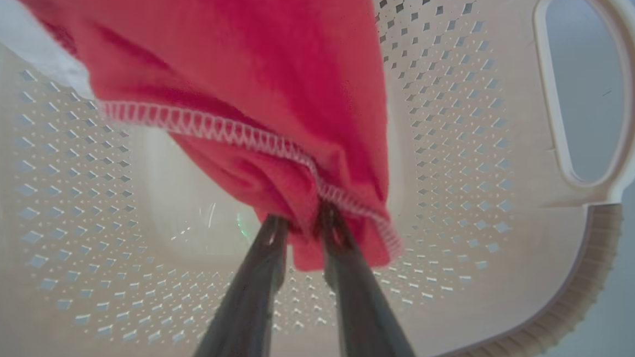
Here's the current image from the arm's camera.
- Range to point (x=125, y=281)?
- Approximately 18.5 cm.
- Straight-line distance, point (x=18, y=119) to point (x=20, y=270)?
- approx 9.4 cm
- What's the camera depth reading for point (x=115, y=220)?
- The depth is 20.8 cm.
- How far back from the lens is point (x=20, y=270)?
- It's 13.9 cm away.
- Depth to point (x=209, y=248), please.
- Roughly 23.2 cm.
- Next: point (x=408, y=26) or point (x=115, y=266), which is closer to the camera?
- Pretty sure it's point (x=408, y=26).
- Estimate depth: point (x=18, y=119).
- It's about 14.9 cm away.
